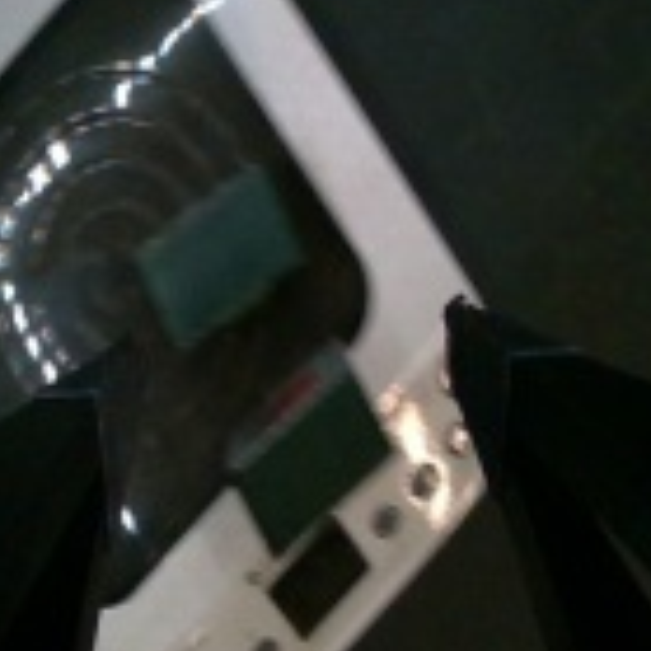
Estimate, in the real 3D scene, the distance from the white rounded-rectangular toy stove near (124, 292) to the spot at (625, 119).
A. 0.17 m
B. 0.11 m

A

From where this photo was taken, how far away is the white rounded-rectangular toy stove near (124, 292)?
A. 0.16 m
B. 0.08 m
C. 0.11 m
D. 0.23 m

D

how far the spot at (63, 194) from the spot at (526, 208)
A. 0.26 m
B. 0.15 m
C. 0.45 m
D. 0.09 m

B

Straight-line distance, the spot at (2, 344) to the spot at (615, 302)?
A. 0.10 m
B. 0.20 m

B

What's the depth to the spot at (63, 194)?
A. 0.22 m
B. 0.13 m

A

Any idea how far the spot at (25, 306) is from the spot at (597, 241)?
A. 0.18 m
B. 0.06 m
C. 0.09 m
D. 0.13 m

A

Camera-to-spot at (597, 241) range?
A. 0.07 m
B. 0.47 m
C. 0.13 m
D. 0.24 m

D

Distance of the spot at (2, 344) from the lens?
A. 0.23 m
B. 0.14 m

A

